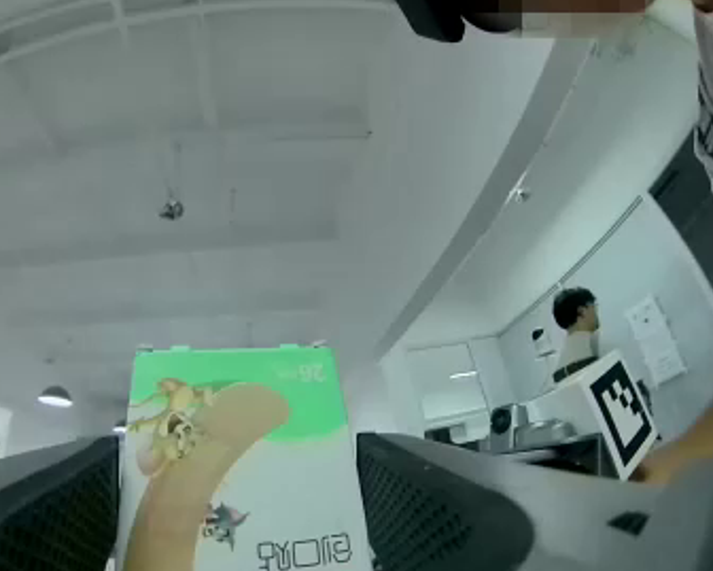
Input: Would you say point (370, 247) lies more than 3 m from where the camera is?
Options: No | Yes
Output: Yes
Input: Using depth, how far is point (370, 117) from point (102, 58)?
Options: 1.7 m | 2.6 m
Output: 2.6 m
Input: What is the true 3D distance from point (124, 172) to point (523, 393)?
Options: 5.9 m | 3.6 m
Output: 5.9 m
